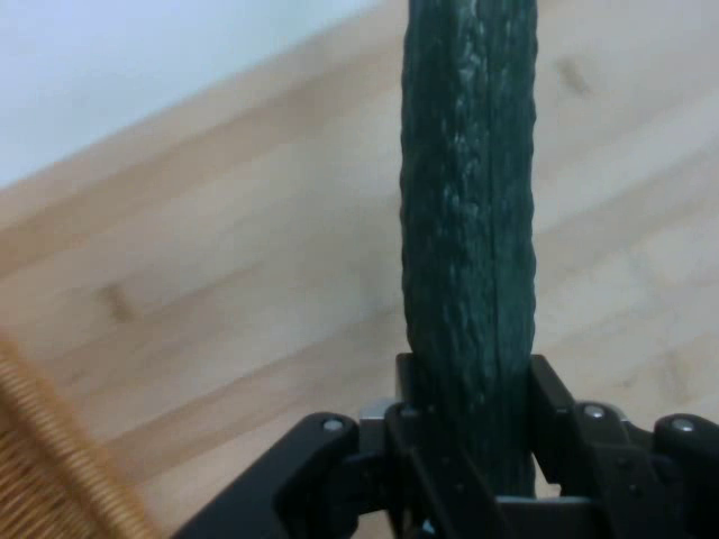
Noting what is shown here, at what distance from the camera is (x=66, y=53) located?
348 mm

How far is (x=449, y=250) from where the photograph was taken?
0.155 meters

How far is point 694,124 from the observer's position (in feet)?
1.051

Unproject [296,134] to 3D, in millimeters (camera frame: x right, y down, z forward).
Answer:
(-31, -66, 333)

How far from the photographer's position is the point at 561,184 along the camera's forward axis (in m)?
0.319

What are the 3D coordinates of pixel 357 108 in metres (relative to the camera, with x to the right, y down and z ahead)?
(-0.001, -0.079, 0.333)

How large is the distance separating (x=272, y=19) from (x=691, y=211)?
222mm

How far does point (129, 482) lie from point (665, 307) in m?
0.255

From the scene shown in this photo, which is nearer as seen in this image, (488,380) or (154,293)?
(488,380)

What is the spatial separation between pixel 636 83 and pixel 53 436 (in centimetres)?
29.5

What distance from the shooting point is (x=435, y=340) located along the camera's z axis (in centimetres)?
15.8

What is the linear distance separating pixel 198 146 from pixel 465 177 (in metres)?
0.212

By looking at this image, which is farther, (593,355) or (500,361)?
(593,355)

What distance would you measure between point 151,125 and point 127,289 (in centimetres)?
8.2

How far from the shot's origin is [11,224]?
1.089ft

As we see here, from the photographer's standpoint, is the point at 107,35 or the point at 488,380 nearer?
the point at 488,380

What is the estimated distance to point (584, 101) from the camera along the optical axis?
1.067ft

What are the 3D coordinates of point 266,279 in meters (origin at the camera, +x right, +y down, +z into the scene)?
(-0.044, 0.005, 0.322)

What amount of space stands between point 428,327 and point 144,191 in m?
0.217

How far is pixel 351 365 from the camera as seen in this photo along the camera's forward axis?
314 mm

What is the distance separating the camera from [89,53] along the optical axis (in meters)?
0.347
